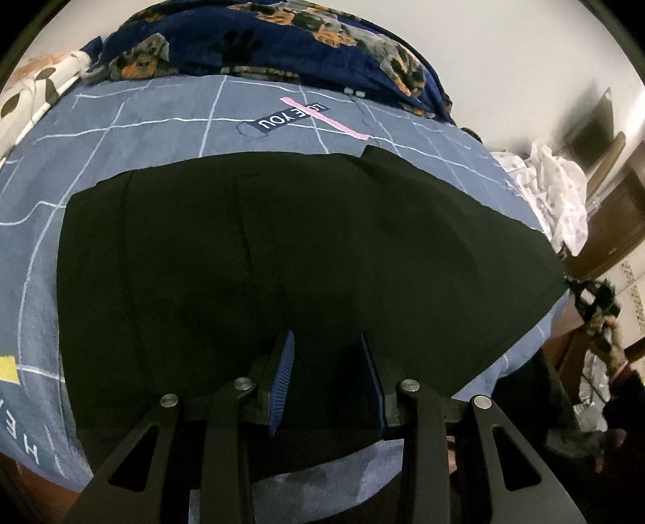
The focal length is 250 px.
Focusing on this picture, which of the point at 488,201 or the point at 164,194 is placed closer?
the point at 164,194

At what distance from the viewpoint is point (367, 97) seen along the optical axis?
0.403 meters

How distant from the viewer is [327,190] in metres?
0.158

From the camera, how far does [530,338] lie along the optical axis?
0.228 metres

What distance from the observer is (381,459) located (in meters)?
0.113

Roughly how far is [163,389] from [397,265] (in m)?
0.162

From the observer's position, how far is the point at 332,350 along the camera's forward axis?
128 millimetres

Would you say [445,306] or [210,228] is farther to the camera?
[445,306]

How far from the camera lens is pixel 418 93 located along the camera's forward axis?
16.62 inches

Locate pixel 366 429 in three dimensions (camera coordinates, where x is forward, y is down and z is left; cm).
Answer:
(11.4, 8.6, -2.3)

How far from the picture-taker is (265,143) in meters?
0.220

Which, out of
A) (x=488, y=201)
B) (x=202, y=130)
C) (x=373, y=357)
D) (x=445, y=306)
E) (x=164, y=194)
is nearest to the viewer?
(x=373, y=357)

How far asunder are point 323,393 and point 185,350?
0.236 ft

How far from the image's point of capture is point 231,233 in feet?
0.412

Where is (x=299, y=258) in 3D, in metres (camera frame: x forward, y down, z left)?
(0.136, -0.007, 0.014)

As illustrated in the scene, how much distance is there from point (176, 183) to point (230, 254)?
6.0 cm

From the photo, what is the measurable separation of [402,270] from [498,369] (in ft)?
0.477

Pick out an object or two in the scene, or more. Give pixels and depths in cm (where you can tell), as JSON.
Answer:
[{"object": "blue grid-print bed sheet", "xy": [161, 120], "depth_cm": 18.9}, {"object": "dark blue dog-print blanket", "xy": [281, 36]}]
